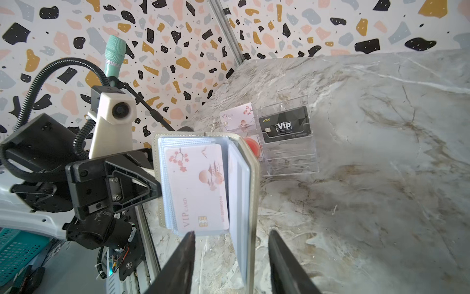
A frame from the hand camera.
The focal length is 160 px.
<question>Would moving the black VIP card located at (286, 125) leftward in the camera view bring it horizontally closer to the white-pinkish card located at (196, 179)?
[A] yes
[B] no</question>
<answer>A</answer>
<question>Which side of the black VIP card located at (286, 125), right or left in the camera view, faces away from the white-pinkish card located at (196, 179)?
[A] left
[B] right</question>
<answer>B</answer>
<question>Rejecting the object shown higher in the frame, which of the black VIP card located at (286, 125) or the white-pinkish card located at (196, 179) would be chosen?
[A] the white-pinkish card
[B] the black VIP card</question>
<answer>A</answer>
